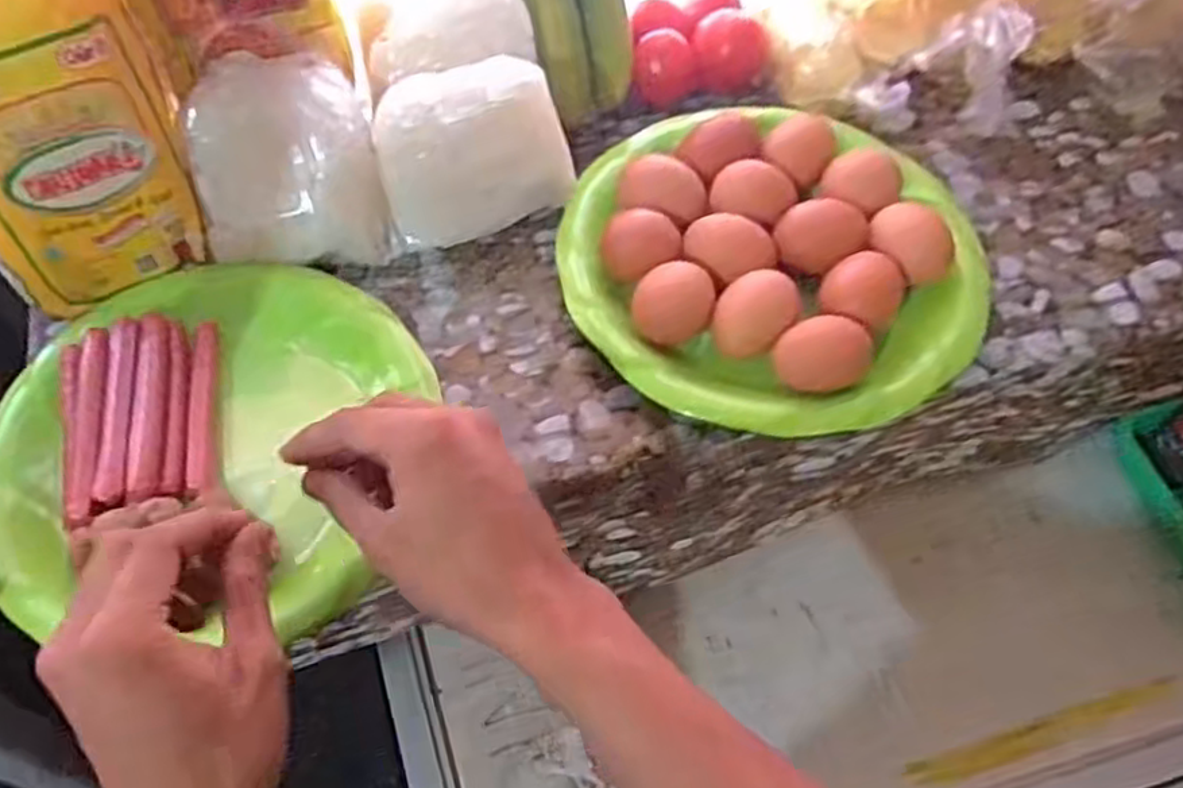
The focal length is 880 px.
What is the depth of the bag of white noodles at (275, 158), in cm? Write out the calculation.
Edges: (292, 54), (292, 264)
Actual span ≈ 12.1 cm
Span in pixels = 264 - 54 = 210 px
Distance from the camera = focal length · actual span / span in pixels = 880 · 12.1 / 210 = 50.7 cm
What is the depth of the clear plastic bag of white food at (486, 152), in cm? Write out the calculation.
Edges: (380, 175), (562, 126)
Actual span ≈ 11.1 cm
Span in pixels = √((562 - 380)² + (175 - 126)²) = 188 px
Distance from the camera = focal length · actual span / span in pixels = 880 · 11.1 / 188 = 52.0 cm
